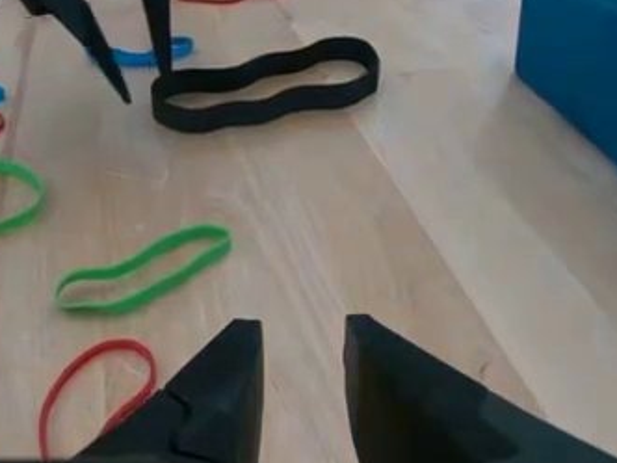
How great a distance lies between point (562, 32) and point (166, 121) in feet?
0.730

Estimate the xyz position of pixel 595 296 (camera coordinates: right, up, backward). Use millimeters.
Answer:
(114, -26, -256)

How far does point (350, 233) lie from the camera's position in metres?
0.274

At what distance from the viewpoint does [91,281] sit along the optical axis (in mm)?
242

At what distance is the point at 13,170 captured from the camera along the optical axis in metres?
0.295

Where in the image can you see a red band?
[97, 391]

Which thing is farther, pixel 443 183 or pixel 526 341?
pixel 443 183

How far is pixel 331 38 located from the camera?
39.9 centimetres

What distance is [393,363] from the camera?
0.277ft

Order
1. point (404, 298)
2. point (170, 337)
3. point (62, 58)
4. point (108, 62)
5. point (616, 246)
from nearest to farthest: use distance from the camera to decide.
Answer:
point (170, 337) → point (404, 298) → point (616, 246) → point (108, 62) → point (62, 58)

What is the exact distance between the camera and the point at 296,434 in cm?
19.9

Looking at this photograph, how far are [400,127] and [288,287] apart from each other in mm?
141

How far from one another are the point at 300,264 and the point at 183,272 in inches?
1.95

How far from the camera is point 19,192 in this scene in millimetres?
285

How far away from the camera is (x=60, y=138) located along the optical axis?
0.323 m

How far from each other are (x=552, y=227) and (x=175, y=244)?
0.170m

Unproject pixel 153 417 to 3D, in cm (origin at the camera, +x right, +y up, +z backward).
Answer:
(-1.8, -2.1, -6.7)

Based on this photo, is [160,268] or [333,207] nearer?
[160,268]
